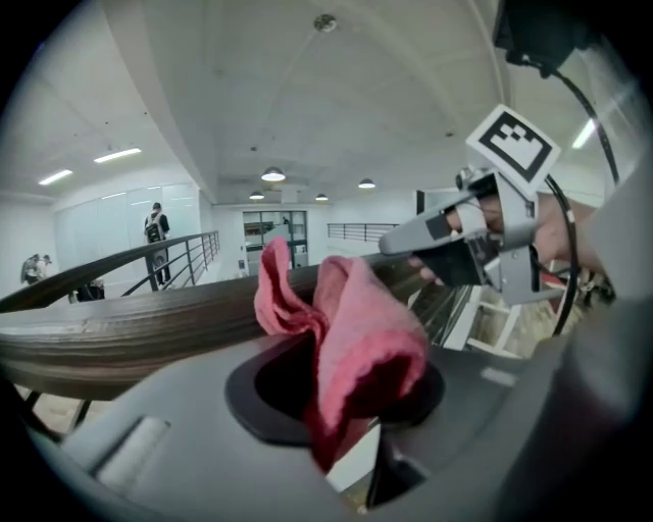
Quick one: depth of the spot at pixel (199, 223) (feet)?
10.6

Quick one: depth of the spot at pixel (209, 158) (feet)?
9.4

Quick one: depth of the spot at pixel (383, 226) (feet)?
19.5

